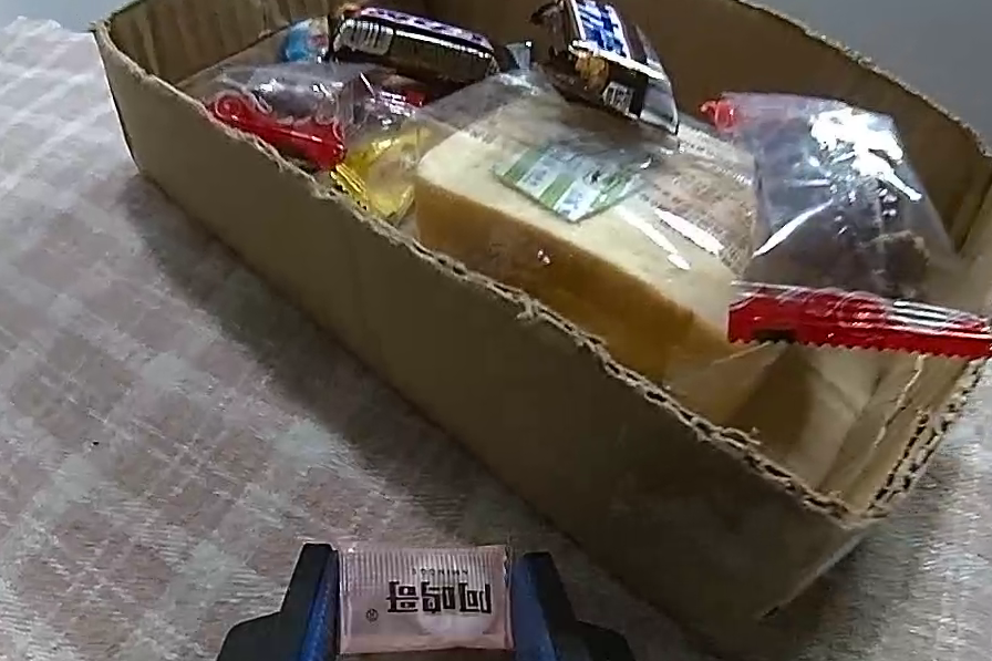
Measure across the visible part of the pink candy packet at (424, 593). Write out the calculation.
Physical size ~ 2.0 cm
Opposite edges: (424, 548), (425, 650)
Apparent size = sqrt((425 - 424)**2 + (650 - 548)**2) = 102 px
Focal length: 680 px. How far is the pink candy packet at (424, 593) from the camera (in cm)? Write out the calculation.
Distance = focal length * physical size / apparent size = 680 * 2.0 / 102 = 13.3 cm
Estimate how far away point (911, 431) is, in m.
0.091
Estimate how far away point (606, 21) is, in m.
0.182
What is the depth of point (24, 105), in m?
0.289
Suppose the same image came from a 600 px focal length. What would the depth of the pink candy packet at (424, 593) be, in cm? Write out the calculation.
Distance = focal length * physical size / apparent size = 600 * 2.0 / 102 = 11.8 cm
